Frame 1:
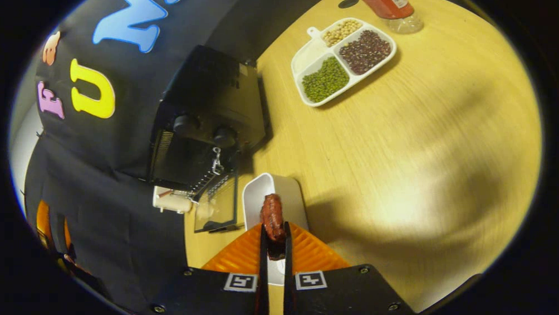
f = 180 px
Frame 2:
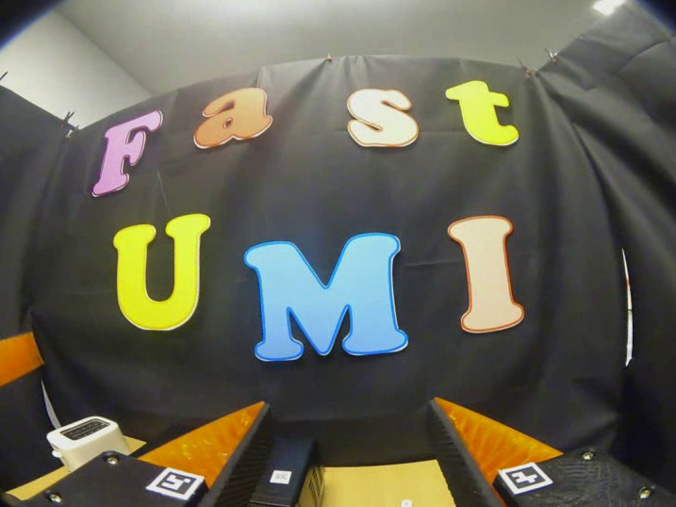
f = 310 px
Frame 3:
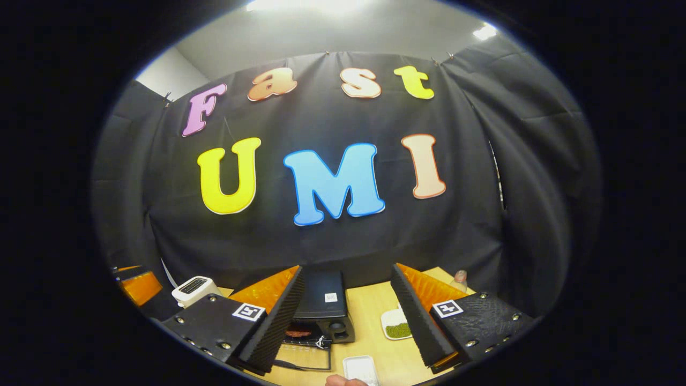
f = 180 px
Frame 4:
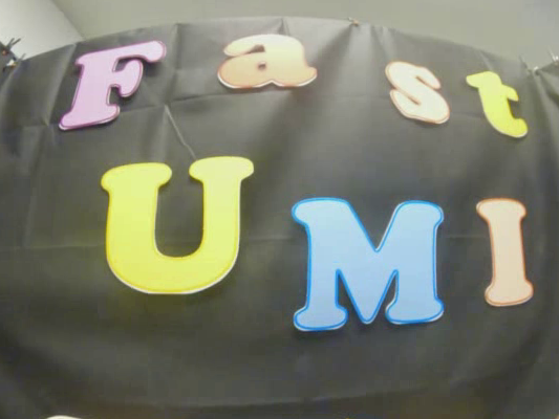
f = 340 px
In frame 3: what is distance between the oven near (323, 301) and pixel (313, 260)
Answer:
roughly 10.4 inches
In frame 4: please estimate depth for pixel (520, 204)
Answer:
roughly 30.8 inches
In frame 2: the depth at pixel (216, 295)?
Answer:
roughly 25.4 inches
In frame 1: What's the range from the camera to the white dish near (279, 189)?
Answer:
roughly 7.7 inches
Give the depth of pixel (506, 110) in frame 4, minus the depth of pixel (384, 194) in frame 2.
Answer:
7.8 inches
